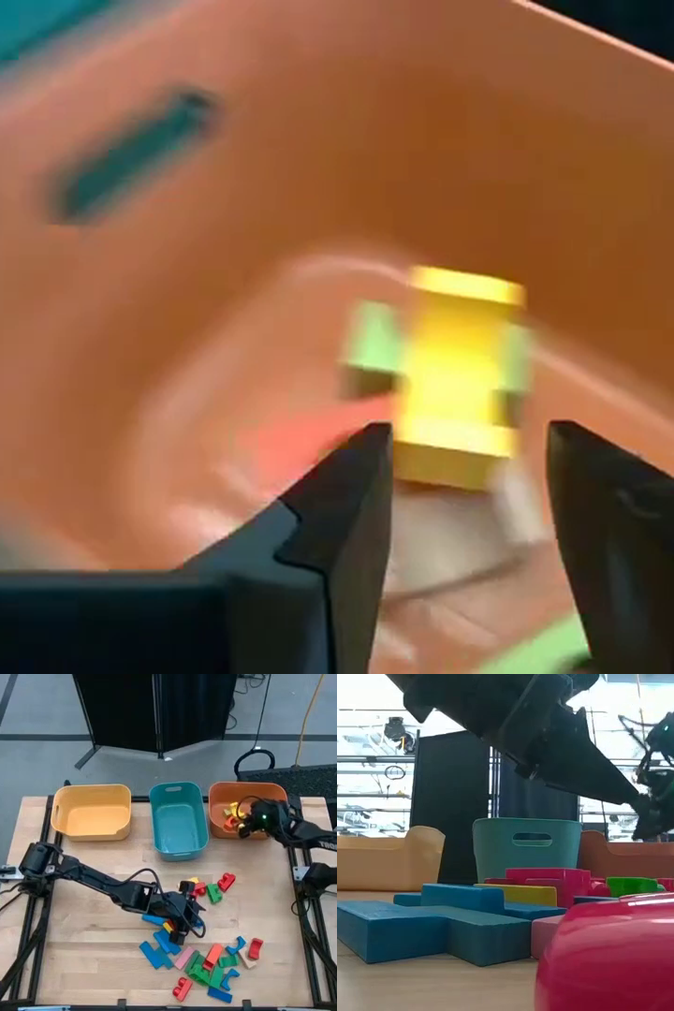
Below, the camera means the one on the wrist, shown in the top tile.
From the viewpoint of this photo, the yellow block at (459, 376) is 18.3 cm away.
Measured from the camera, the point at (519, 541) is 17.9 cm away.
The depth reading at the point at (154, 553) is 20.0 cm.
